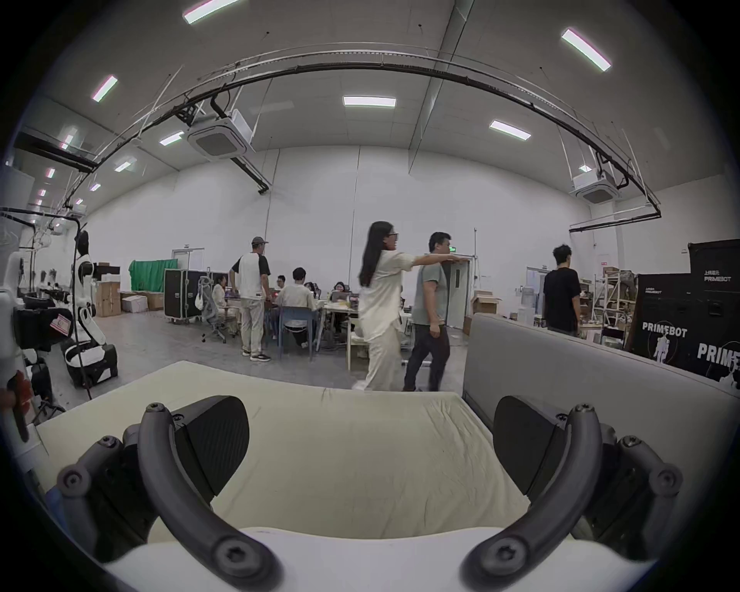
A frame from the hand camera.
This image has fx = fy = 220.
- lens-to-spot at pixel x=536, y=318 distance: 3.86 m.
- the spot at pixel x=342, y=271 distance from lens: 5.99 m.
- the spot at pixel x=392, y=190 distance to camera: 5.91 m.
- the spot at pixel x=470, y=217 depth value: 6.00 m.
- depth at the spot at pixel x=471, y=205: 5.98 m.
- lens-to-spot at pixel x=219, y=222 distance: 5.78 m.
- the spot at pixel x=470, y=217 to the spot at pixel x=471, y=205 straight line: 0.41 m.
